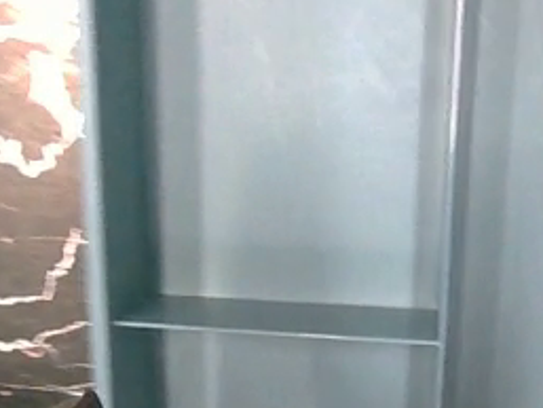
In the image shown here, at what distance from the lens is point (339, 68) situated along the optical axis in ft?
0.646

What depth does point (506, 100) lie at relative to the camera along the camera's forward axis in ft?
0.623

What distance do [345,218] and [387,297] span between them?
0.071 feet

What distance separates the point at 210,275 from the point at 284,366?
30mm

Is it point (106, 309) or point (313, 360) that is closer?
point (106, 309)

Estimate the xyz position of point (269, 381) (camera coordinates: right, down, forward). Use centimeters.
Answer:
(0.0, 4.6, 21.1)

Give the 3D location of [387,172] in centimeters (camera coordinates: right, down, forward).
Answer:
(2.8, -0.7, 19.7)

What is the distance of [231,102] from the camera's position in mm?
203

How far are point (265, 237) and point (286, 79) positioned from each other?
0.038 m

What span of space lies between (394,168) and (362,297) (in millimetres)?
32

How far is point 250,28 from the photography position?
20.0 centimetres

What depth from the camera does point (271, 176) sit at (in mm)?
204

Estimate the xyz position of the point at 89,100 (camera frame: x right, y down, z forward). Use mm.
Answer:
(-38, -21, 182)

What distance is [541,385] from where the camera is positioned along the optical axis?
19.6 cm

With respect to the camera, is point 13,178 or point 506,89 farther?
point 13,178

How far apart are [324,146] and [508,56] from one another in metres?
0.046

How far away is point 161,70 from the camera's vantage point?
0.674ft

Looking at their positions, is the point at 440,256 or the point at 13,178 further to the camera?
the point at 13,178

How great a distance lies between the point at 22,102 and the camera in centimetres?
21.4

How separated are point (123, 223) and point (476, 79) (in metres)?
0.087

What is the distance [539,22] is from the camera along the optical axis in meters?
0.186
